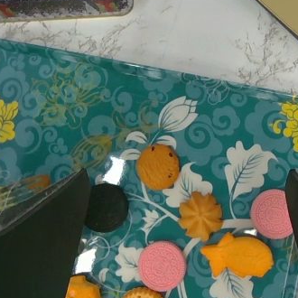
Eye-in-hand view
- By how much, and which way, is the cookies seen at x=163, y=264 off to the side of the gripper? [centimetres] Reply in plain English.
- The left/right gap between the gripper fingers and the cookies seen at x=163, y=264 measures 2.2 centimeters to the left.
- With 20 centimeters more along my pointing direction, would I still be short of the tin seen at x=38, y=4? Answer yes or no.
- Yes.
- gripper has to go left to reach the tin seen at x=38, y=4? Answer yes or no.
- Yes.
